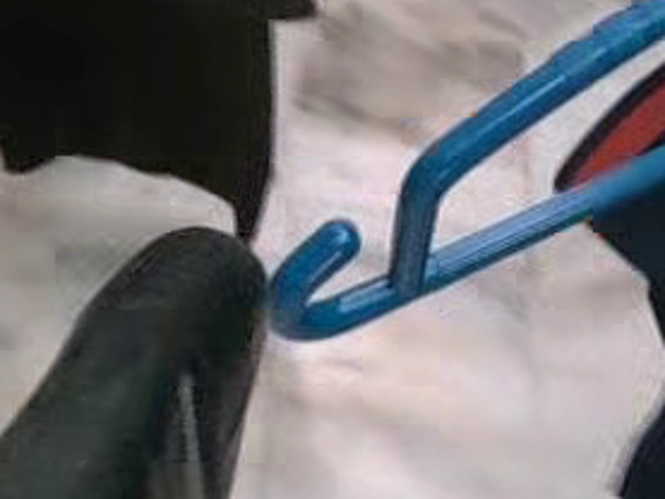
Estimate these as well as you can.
What distance is the surface at <493, 365> from the camera at? (Unit: centimeters) Round it. Leave out the unit.

96

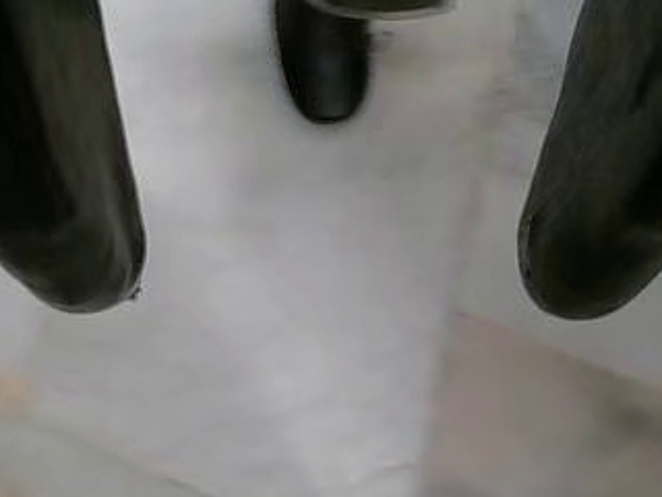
What distance is the surface at <584, 276> from the camera at? (Unit: centimeters) Round it. Leave out the unit.

9

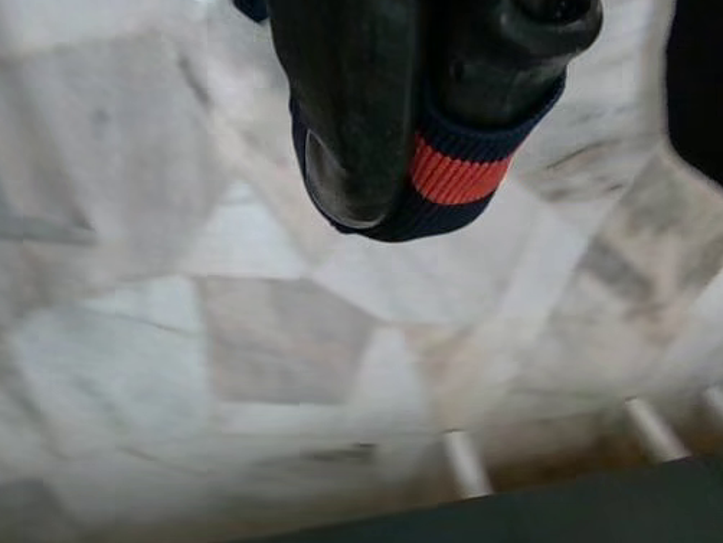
What distance is the surface at <189, 55> from the camera at? (Unit: centimeters) Round it. Leave out the unit.

64

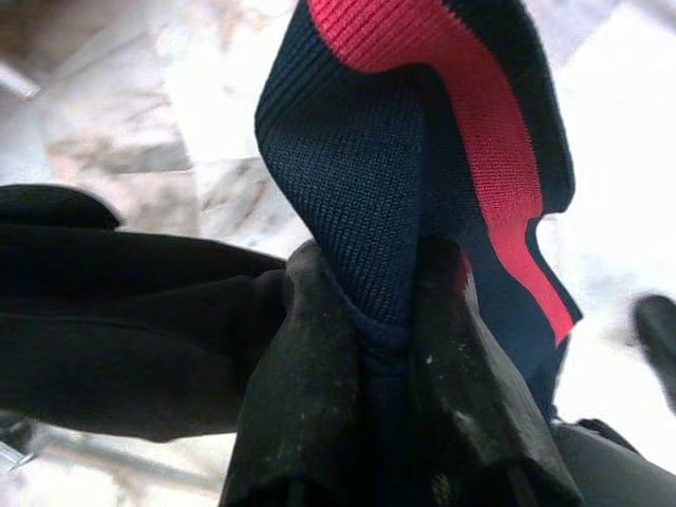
What distance is the surface at <639, 237> from the camera at? (Unit: centimeters) Round it. Leave out the unit.

58

